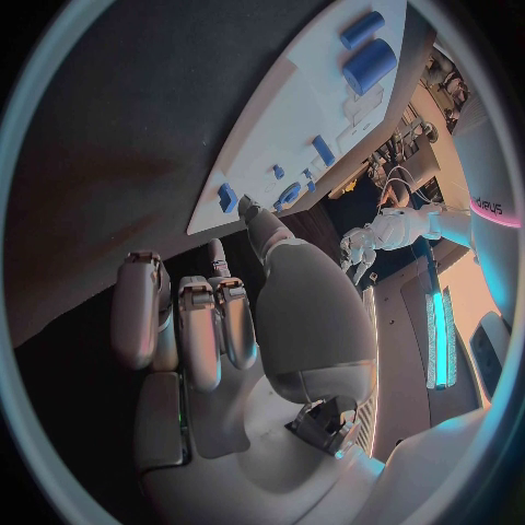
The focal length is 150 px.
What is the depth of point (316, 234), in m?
1.99
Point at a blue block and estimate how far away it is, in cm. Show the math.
Location: (229, 199)
Edges: (221, 187), (232, 209)
Size in the image = √((232 - 221)² + (209 - 187)²) = 25 px
True size ≈ 2.6 cm
Depth = focal length · true size / size in the image = 150 · 2.6 / 25 = 15.6 cm
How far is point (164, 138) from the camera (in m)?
0.08
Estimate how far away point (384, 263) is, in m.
2.57
